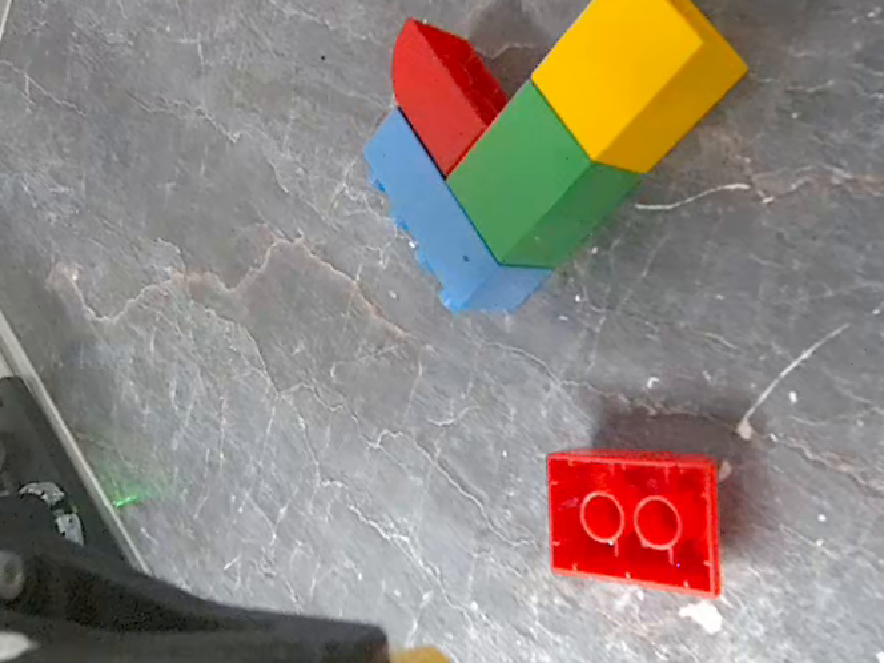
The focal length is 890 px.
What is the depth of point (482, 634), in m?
0.300
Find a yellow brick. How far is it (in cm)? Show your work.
Position in the image: (635, 71)
Edge pixels: (578, 18), (691, 127)
Size in pixels = √((691 − 578)² + (127 − 18)²) = 157 px
Real size ≈ 4.1 cm
Depth = focal length × real size / size in pixels = 890 × 4.1 / 157 = 23.2 cm
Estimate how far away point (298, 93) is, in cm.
35.8
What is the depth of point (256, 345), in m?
0.376
